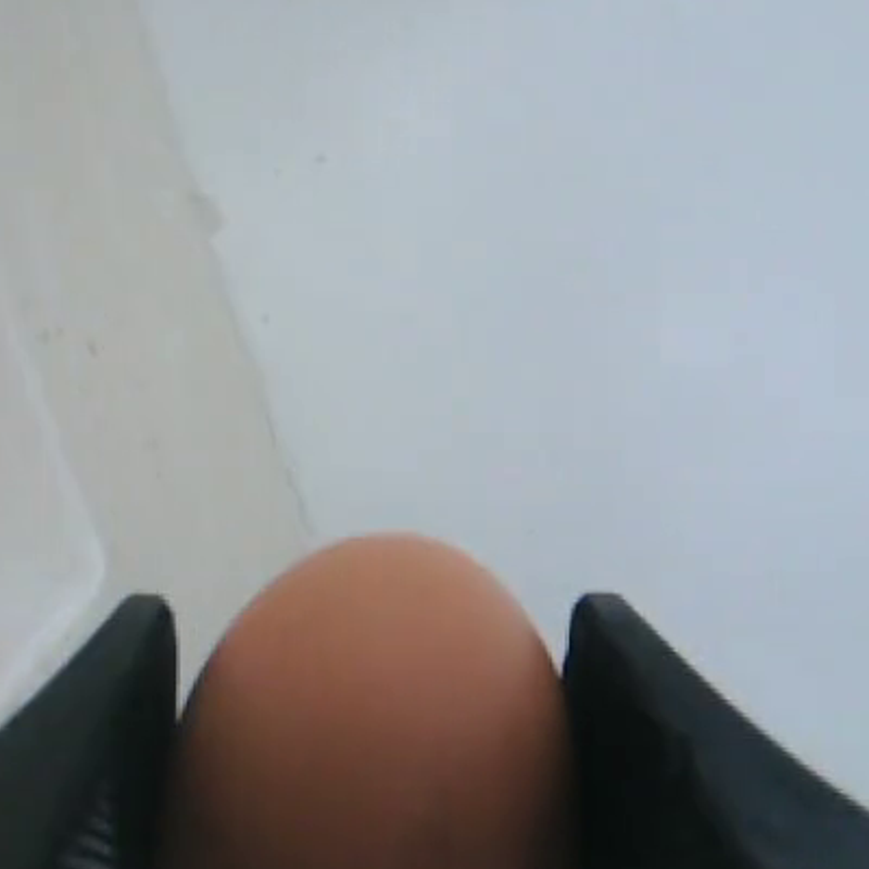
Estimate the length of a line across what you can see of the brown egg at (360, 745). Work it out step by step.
Actual size: about 3.7 cm
Endpoints: (179, 745), (568, 745)
Size in pixels = 568 - 179 = 389 px
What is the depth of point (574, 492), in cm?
52.3
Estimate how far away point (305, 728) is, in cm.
9.6
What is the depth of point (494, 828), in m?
0.09
